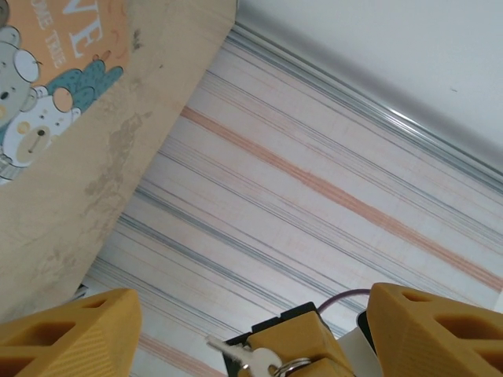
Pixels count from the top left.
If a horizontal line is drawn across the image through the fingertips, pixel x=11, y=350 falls below it.
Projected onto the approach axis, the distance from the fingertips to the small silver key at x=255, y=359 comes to 1.4 centimeters.
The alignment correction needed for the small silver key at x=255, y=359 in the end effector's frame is 0.2 centimeters right and 4.9 centimeters down.
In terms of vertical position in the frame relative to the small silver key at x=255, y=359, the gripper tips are further up.
